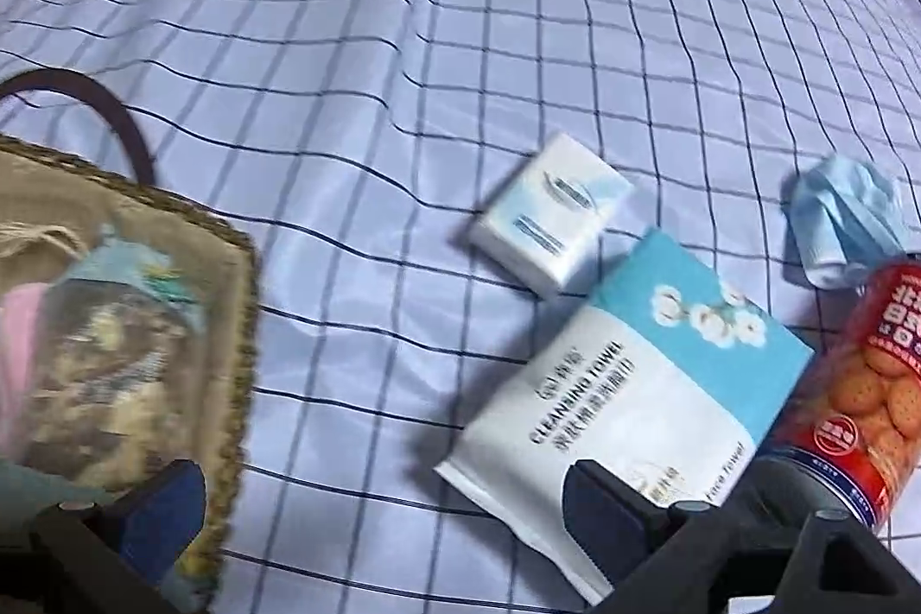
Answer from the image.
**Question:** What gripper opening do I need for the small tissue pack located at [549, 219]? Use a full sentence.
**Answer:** A grasp on the small tissue pack located at [549, 219] requires a jaw opening of about 2.1 inches.

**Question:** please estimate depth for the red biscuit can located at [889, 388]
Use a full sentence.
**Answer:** In camera coordinates, the red biscuit can located at [889, 388] has a depth of 8.6 inches.

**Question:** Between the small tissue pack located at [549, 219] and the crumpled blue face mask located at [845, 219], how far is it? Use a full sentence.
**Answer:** Taking depth into account, the crumpled blue face mask located at [845, 219] and the small tissue pack located at [549, 219] are 7.2 inches apart.

